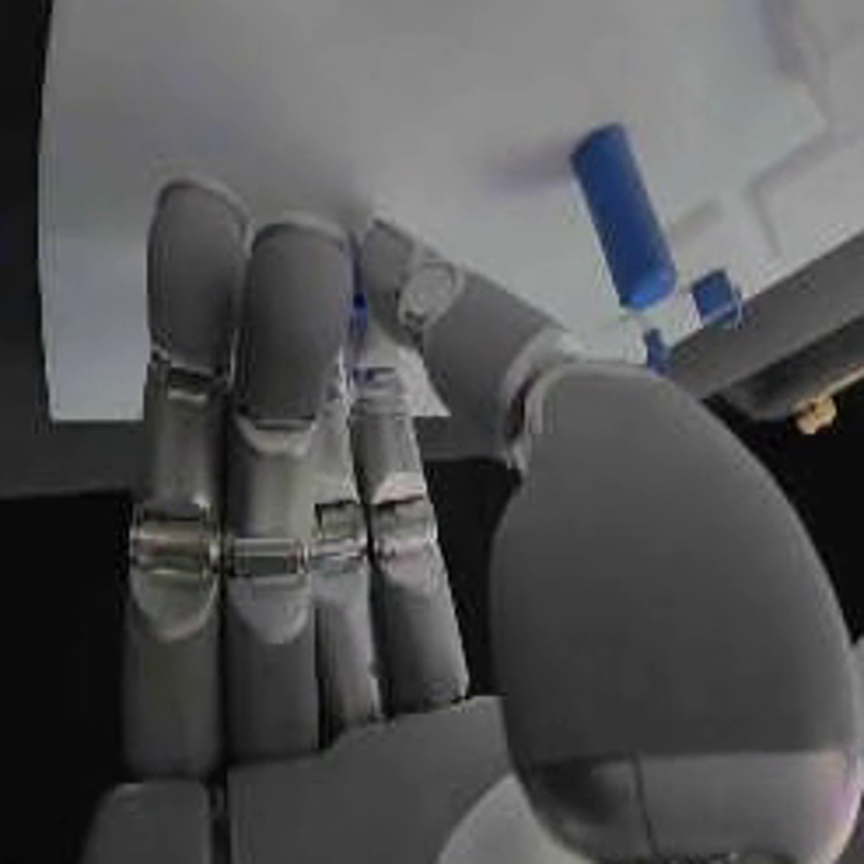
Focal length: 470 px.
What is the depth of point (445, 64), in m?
0.10
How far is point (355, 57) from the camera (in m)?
0.09
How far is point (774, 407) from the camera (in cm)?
120.5
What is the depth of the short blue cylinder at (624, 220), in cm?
11.1
